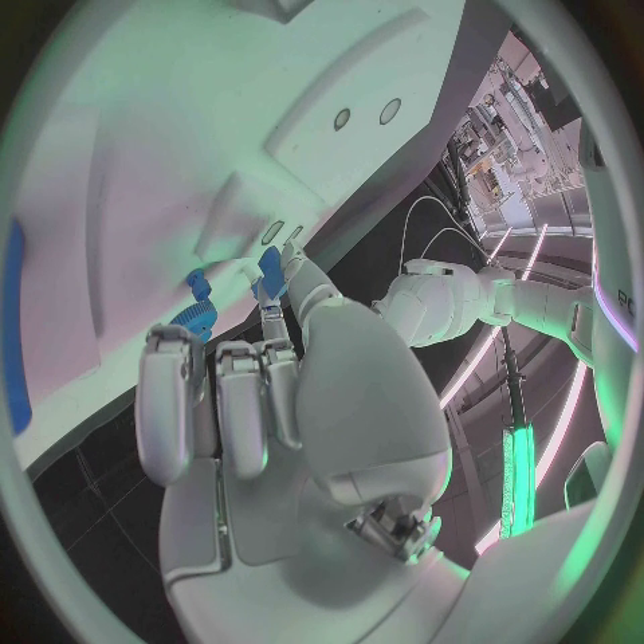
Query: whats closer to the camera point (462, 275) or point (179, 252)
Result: point (179, 252)
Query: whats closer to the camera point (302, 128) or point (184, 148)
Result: point (184, 148)
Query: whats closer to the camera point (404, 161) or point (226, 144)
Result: point (226, 144)
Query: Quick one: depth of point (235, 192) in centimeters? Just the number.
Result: 8.2
